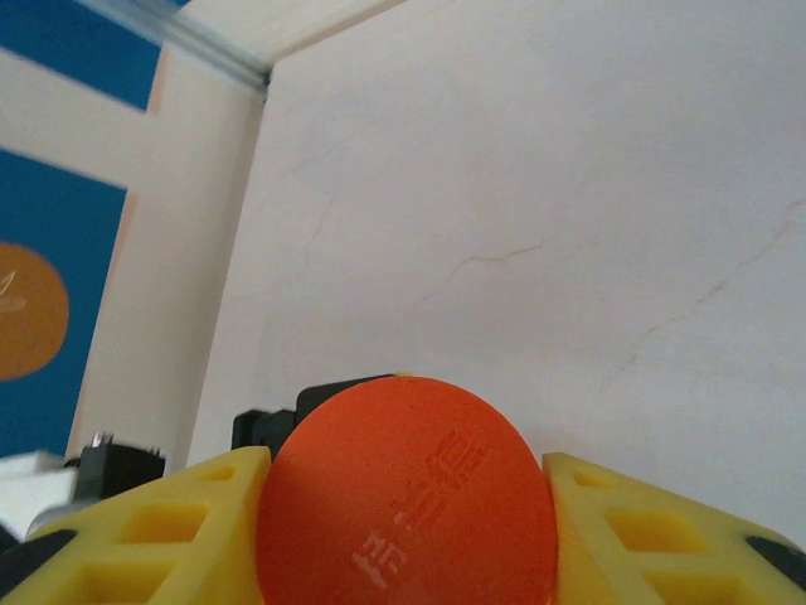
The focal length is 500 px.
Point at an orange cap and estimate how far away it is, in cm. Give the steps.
Pixel: (404, 497)
Edges: (263, 490), (548, 490)
Size in pixels = 548 - 263 = 285 px
True size: about 4.6 cm
Distance from the camera = focal length * true size / size in pixels = 500 * 4.6 / 285 = 8.1 cm
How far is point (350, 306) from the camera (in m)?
0.504
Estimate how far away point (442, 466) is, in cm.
8.1
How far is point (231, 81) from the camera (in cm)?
75.4
